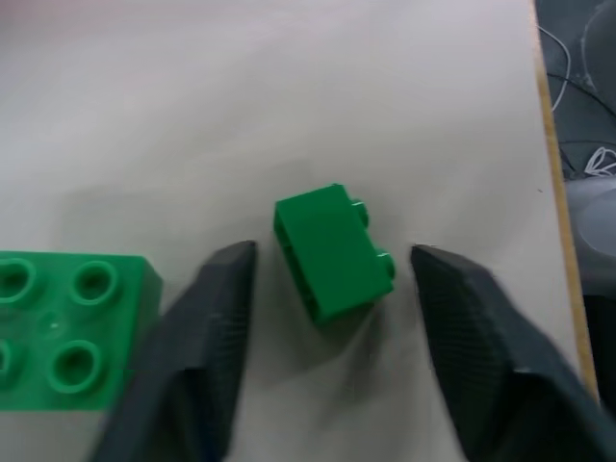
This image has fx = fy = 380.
From the viewpoint of this photo, the larger green block at pixel (63,328) is 3.1 inches away.
The breadth of the small green block at pixel (332,252) is about 0.9 inches.
Along its longest axis, the small green block at pixel (332,252) measures 1.3 inches.
The larger green block at pixel (63,328) lies at a distance from the small green block at pixel (332,252) of about 2.4 inches.
